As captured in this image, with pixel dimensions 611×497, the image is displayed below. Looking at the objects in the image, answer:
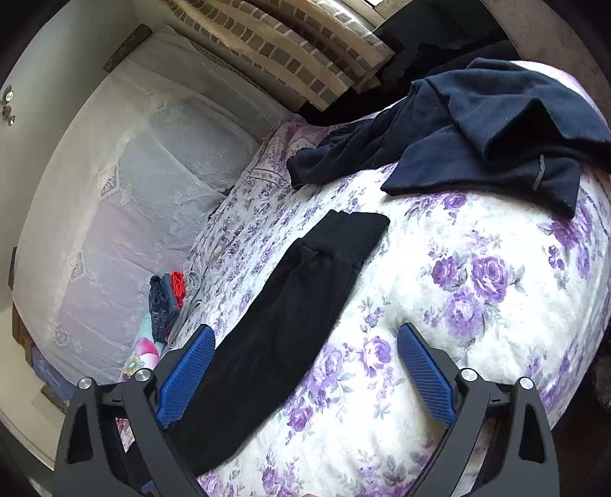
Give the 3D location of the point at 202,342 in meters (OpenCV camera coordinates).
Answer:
(-0.047, 0.036, 0.093)

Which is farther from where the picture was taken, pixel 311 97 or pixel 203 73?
pixel 203 73

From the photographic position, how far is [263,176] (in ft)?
2.447

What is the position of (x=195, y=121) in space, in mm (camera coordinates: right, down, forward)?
(-454, -568, 749)

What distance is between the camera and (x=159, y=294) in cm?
65.1

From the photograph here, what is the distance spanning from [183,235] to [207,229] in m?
0.122

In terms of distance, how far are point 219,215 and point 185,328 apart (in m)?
0.426

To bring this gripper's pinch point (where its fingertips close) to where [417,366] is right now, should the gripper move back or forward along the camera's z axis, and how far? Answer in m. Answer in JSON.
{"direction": "back", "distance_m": 0.046}

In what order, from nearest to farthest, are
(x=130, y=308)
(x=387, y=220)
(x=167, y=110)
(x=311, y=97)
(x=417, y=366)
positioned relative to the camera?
(x=417, y=366), (x=387, y=220), (x=311, y=97), (x=167, y=110), (x=130, y=308)

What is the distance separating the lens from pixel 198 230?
2.821ft

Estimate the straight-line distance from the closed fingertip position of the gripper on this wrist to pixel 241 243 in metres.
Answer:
0.558

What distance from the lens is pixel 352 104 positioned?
1.810 feet

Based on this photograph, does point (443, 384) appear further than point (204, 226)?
No

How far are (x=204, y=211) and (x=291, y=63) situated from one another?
0.634 meters

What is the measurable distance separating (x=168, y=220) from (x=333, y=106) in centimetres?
74.3

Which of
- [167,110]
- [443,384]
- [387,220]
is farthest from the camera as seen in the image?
[167,110]

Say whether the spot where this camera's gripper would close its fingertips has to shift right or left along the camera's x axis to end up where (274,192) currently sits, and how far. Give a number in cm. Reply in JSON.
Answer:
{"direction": "left", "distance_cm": 10.4}

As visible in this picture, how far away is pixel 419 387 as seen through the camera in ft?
0.253

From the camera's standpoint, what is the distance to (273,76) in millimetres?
497

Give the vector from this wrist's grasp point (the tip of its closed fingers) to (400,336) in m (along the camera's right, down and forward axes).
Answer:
(0.044, 0.000, -0.027)

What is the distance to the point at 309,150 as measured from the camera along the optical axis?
15.59 inches

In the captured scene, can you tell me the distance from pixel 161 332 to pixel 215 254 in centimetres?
36.1

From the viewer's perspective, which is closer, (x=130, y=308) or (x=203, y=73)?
(x=203, y=73)

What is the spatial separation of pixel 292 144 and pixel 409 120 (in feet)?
1.979

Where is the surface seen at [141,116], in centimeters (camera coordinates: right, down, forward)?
(-72.4, -62.8, 68.1)

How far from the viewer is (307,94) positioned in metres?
0.519

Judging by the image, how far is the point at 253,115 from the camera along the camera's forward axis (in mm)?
813
